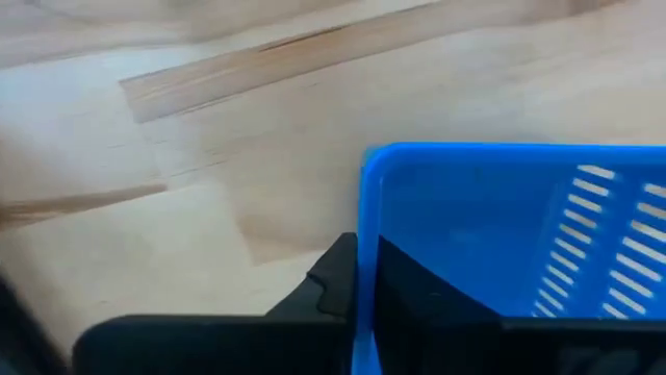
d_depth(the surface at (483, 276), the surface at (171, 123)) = 2.6 centimetres.
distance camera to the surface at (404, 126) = 14.7 centimetres.
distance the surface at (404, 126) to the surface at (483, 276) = 8.6 centimetres.
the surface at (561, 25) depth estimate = 13.2 centimetres.
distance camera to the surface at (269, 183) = 15.6 centimetres.
